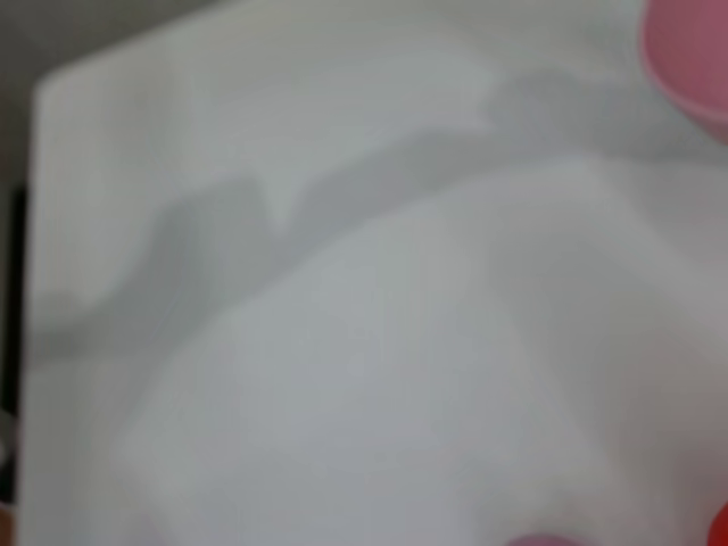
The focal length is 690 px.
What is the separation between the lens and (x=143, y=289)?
0.464 metres

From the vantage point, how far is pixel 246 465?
36.9 centimetres

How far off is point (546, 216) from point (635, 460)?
0.147m

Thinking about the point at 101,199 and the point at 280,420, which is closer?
the point at 280,420

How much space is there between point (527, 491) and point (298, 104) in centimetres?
34.2

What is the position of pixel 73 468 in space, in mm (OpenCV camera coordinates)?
(-172, 112, 401)

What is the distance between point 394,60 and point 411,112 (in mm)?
65

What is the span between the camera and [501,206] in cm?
41.5

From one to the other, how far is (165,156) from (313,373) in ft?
0.819

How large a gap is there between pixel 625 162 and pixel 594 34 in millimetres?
130

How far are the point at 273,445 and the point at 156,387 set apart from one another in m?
0.093

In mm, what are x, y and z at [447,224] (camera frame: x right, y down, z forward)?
(46, -30, 419)

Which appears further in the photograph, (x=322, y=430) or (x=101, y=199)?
(x=101, y=199)

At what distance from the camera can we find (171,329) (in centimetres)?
43.8

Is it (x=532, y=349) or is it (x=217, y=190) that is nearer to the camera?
(x=532, y=349)

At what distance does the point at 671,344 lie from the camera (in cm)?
34.0

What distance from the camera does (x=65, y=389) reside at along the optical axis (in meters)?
0.436

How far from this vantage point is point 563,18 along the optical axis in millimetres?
512

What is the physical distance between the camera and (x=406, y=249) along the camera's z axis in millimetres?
418

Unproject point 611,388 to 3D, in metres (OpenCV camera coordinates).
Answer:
(0.116, 0.055, 0.336)

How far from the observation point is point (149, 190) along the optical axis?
0.522m
